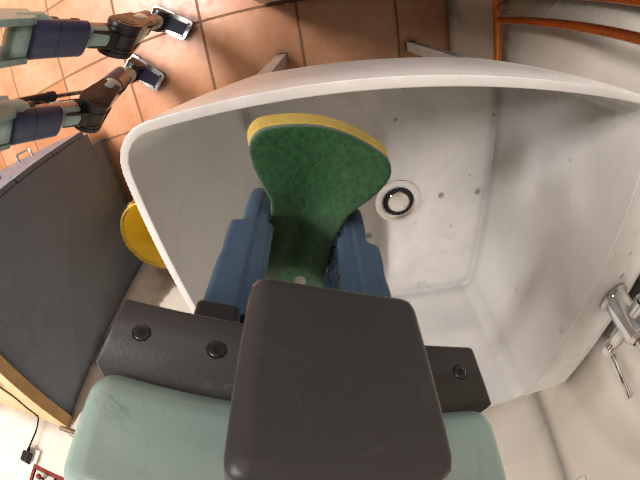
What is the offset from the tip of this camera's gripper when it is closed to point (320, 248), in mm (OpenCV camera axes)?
(9, 13, -13)

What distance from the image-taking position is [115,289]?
103.8 centimetres

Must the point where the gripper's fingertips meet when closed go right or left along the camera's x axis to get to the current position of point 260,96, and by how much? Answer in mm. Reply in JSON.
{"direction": "left", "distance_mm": 28}

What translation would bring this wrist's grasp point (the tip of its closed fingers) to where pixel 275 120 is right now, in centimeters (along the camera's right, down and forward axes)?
(-0.9, -4.0, -3.2)

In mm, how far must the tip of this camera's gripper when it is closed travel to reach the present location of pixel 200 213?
211

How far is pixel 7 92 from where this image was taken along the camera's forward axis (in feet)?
2.677

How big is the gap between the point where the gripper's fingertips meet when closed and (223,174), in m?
0.280

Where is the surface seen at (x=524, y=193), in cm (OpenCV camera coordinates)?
(33.5, -7.6, 44.9)

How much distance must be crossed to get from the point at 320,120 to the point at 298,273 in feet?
0.244

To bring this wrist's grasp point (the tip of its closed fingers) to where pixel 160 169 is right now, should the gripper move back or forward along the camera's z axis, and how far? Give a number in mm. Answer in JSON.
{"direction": "forward", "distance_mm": 97}

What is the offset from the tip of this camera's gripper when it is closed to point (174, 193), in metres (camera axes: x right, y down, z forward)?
(-0.127, -0.034, 0.120)

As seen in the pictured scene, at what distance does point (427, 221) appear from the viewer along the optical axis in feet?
2.022

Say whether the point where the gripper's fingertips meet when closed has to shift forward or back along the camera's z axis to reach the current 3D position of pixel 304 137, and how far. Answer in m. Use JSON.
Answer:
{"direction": "back", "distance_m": 0.040}

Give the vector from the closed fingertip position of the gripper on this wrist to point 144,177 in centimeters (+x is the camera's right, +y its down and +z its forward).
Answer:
(-13.3, -4.1, 7.3)

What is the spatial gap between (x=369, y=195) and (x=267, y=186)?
41mm

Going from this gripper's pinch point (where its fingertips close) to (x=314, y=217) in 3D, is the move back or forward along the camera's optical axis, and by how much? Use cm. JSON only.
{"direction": "back", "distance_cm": 1.8}

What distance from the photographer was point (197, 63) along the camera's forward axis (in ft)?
2.912

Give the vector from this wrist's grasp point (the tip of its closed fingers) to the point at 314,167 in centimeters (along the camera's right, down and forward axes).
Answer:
(0.7, -1.9, -3.2)

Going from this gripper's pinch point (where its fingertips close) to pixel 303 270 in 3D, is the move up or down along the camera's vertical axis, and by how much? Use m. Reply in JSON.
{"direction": "down", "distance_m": 0.025}

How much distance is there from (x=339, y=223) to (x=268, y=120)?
53 mm
